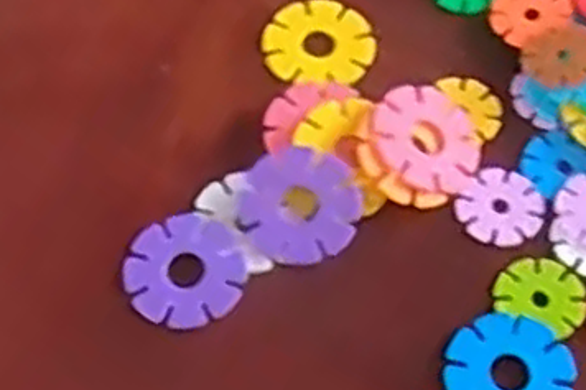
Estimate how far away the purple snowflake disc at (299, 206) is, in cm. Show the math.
Opposite edges: (236, 206), (363, 206)
Real size ≈ 4.6 cm
Size in the image = 363 - 236 = 127 px
Focal length ≈ 1040 px
Distance from the camera = focal length · real size / size in the image = 1040 · 4.6 / 127 = 37.7 cm
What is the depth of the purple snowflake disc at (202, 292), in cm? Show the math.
Opposite edges: (121, 273), (249, 273)
Real size ≈ 4.6 cm
Size in the image = 249 - 121 = 128 px
Distance from the camera = focal length · real size / size in the image = 1040 · 4.6 / 128 = 37.4 cm
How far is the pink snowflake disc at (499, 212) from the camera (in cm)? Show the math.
Opposite edges: (453, 207), (545, 207)
Real size ≈ 3.4 cm
Size in the image = 545 - 453 = 92 px
Distance from the camera = focal length · real size / size in the image = 1040 · 3.4 / 92 = 38.4 cm
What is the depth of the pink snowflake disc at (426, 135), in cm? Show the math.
Opposite edges: (424, 85), (424, 195)
Real size ≈ 4.2 cm
Size in the image = 195 - 85 = 110 px
Distance from the camera = focal length · real size / size in the image = 1040 · 4.2 / 110 = 39.7 cm
